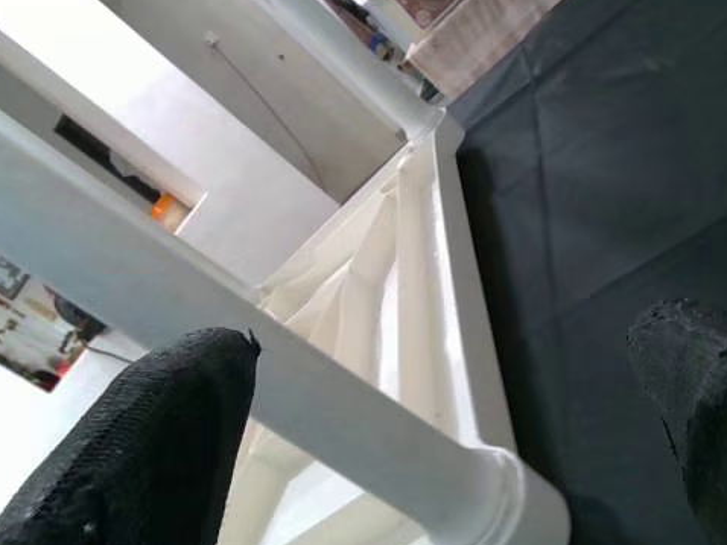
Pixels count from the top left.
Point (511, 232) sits 45.1 centimetres from the camera.
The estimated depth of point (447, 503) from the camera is 23.4 centimetres.
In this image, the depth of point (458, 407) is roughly 29.4 centimetres.
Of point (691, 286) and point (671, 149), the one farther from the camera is point (671, 149).
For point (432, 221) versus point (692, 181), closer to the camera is point (692, 181).
